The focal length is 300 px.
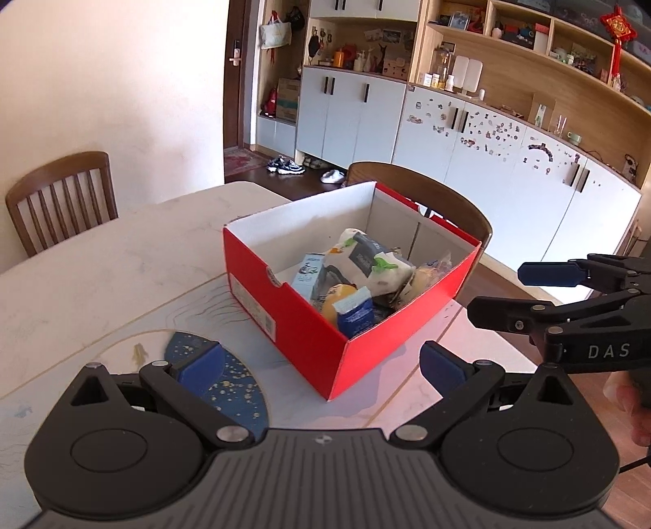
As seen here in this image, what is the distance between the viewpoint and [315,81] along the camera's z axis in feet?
6.91

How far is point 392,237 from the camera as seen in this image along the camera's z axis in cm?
49.6

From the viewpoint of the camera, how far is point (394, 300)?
0.38 meters

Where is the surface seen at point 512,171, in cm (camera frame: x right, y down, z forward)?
(109.1, -58.3, 144.7)

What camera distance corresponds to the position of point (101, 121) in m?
0.79

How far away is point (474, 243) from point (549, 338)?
318mm

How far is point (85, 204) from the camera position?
2.854 feet

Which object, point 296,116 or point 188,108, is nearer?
point 188,108

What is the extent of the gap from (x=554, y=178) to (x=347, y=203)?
5.086ft

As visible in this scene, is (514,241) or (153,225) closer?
(153,225)

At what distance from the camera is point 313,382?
30.1cm

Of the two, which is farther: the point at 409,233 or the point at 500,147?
the point at 500,147

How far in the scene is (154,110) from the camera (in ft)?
3.06

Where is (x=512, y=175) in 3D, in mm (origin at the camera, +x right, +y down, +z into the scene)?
(1094, -563, 1462)

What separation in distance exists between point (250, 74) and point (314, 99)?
873mm

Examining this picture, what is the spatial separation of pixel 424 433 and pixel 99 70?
1253 mm

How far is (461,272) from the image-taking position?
0.37 m

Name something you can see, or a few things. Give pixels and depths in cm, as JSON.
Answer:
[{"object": "pale table", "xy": [101, 260], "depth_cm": 41.6}, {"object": "white tissue pack", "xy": [368, 260], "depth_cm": 37.2}, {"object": "blue packet", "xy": [356, 315], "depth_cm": 29.5}, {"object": "red cardboard box", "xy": [301, 330], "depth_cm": 27.7}, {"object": "light blue carton", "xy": [307, 279], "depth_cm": 38.8}]
